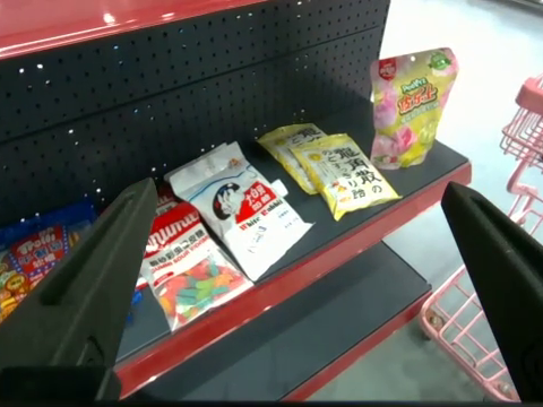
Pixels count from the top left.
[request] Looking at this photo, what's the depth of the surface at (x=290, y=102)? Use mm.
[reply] Roughly 764 mm.
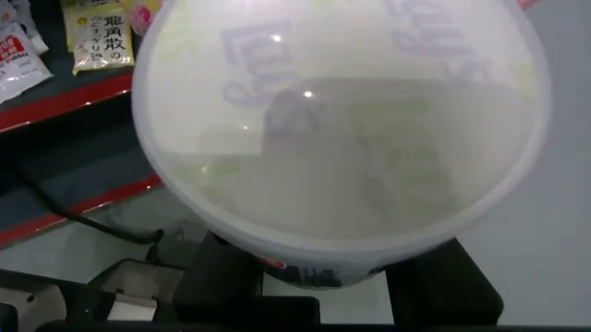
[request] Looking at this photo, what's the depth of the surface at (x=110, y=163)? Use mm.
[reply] Roughly 1026 mm.
